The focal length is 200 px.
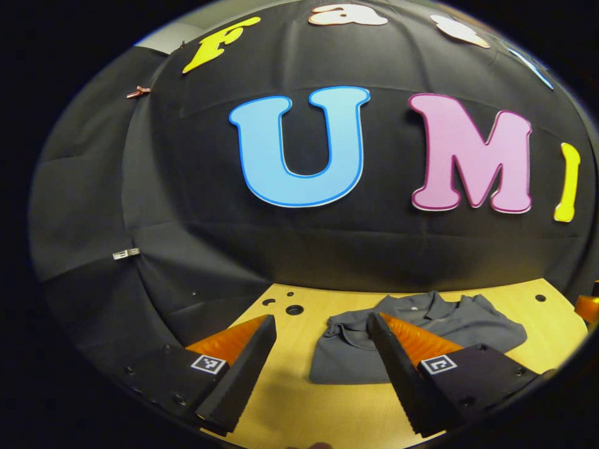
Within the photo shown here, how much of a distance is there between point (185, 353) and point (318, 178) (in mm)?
428

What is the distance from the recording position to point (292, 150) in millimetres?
432

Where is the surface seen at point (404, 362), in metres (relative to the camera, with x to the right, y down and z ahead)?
(0.050, 0.080, 0.067)

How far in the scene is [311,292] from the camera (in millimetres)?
631

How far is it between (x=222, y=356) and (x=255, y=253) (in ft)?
1.810

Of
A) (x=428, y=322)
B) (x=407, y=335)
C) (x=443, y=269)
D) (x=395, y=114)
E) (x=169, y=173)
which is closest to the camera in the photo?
(x=407, y=335)

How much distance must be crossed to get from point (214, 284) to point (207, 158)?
492mm

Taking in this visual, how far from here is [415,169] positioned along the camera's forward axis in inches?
13.95

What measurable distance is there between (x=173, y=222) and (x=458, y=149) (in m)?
0.867

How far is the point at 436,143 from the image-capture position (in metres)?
0.306

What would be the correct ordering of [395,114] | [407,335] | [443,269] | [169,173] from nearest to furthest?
[407,335] < [395,114] < [443,269] < [169,173]

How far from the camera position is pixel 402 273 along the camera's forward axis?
485 millimetres

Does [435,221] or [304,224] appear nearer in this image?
[435,221]

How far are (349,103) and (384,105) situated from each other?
2.94 inches

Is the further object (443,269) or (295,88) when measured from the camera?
(443,269)

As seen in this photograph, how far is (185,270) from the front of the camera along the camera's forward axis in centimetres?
62.6

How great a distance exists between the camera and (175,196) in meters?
0.611

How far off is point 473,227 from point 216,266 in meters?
0.807

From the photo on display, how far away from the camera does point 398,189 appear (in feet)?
1.274

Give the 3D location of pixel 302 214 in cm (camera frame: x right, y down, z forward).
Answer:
(0.8, -2.7, 49.6)

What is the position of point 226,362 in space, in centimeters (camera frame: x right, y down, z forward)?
(-3.9, 7.6, 7.1)

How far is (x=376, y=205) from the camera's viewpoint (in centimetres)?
42.2
